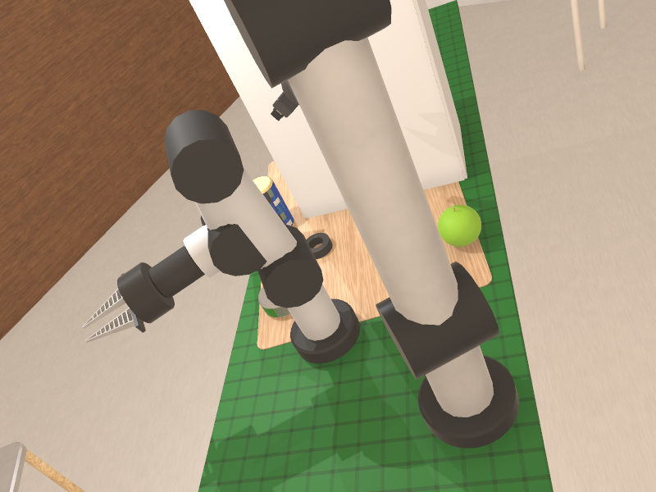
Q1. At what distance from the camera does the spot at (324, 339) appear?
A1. 1.022 meters

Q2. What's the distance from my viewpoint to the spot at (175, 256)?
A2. 0.896 meters

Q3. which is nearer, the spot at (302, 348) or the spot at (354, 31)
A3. The spot at (354, 31)

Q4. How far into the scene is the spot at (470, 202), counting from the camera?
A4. 1.186 meters

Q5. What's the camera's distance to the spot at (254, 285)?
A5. 1.250 meters

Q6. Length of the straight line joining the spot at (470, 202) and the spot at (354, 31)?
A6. 0.744 meters

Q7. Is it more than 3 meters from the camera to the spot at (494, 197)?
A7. Nope

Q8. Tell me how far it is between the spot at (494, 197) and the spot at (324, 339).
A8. 0.440 meters

